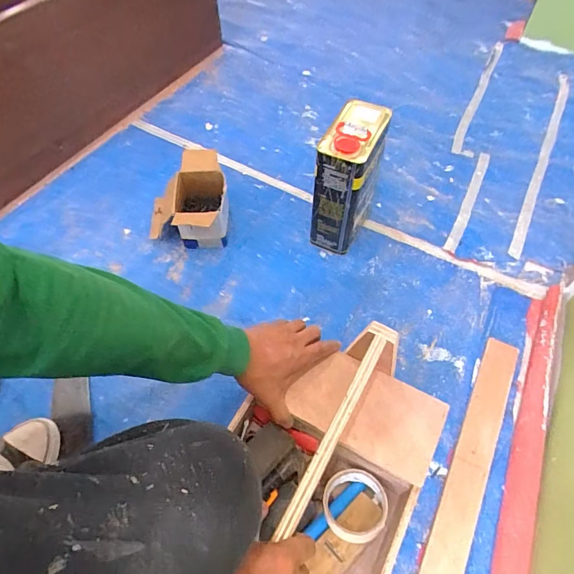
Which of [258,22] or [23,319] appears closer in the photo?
[23,319]

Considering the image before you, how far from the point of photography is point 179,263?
0.846 metres

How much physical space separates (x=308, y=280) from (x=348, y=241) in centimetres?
11.3

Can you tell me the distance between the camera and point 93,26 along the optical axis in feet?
3.484

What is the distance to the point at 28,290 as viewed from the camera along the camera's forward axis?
1.096 feet

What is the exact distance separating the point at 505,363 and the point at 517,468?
0.553 feet

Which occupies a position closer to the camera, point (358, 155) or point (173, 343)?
point (173, 343)

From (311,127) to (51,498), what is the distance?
998mm

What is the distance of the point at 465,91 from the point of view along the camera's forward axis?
1.126 meters

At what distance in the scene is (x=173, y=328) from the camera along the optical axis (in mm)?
445

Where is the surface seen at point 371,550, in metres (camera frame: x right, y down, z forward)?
(0.114, 0.356, 0.557)

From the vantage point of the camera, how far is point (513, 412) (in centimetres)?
67.3

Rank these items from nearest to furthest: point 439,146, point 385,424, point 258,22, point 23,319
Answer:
1. point 23,319
2. point 385,424
3. point 439,146
4. point 258,22

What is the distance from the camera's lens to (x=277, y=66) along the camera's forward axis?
3.970ft

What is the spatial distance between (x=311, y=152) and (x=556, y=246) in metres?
0.565

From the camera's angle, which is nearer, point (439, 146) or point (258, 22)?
point (439, 146)

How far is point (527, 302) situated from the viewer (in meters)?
0.774

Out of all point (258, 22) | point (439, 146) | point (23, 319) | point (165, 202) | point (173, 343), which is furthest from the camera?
point (258, 22)

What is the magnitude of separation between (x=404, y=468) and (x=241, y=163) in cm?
76.6

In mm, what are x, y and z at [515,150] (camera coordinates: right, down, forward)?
(554, -329, 996)

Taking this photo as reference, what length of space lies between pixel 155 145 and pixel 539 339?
96.4cm

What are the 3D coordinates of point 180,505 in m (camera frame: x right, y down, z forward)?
(-0.074, 0.153, 0.289)

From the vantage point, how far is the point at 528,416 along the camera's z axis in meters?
0.637
